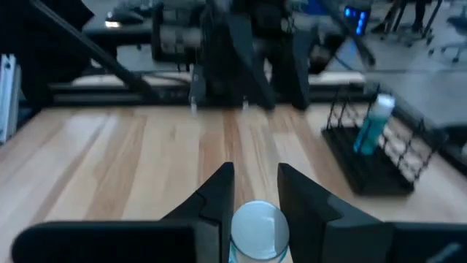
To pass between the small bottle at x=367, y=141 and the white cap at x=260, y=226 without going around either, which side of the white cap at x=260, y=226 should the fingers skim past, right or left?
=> right
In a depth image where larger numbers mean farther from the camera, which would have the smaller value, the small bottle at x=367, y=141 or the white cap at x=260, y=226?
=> the white cap
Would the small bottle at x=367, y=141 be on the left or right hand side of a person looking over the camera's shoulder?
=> right
